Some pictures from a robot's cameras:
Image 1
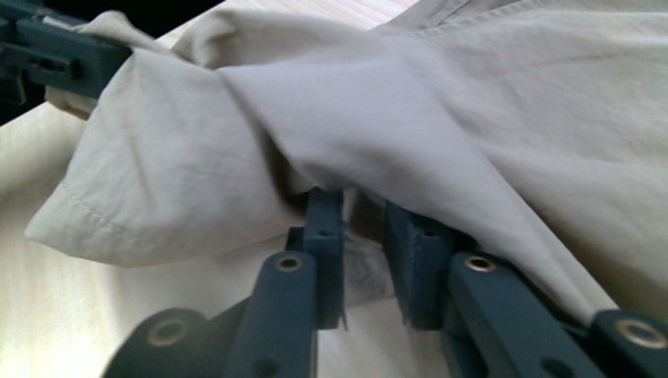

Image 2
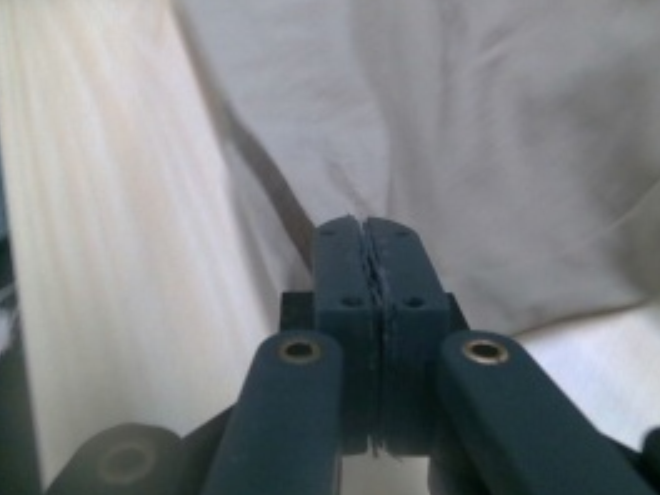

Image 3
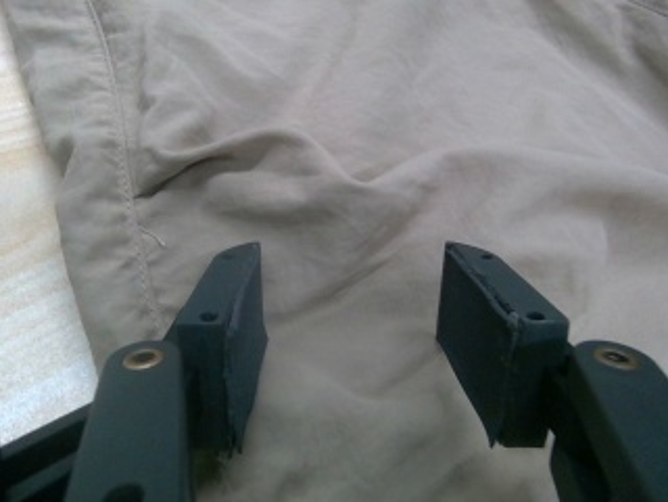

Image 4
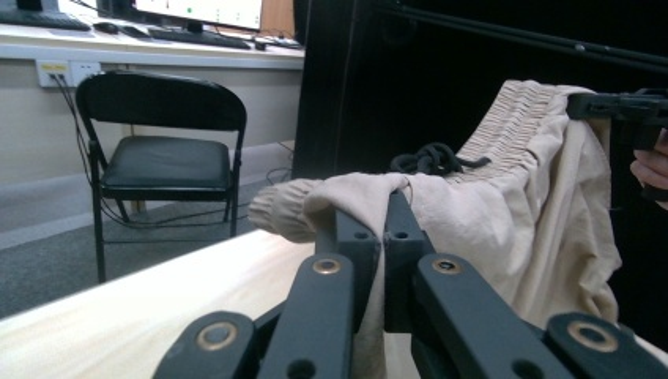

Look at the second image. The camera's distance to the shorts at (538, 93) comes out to 0.153 m.
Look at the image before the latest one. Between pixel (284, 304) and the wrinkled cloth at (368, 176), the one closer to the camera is pixel (284, 304).
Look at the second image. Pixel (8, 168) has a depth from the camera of 0.190 m.
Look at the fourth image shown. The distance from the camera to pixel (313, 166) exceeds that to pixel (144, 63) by 0.456 m.
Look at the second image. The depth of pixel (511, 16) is 0.168 m.
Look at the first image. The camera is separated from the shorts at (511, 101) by 0.147 m.
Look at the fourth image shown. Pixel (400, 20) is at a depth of 1.334 m.
